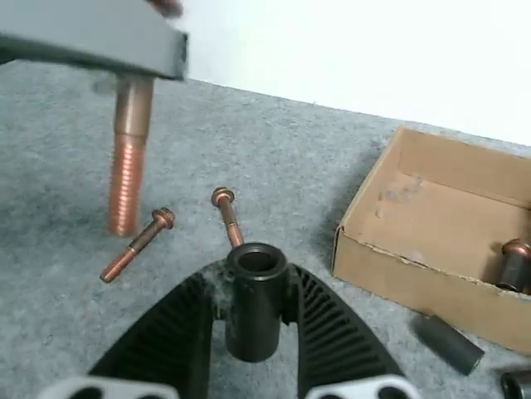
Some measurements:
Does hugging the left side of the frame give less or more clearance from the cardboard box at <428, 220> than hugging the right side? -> more
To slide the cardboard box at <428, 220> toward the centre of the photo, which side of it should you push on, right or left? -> right
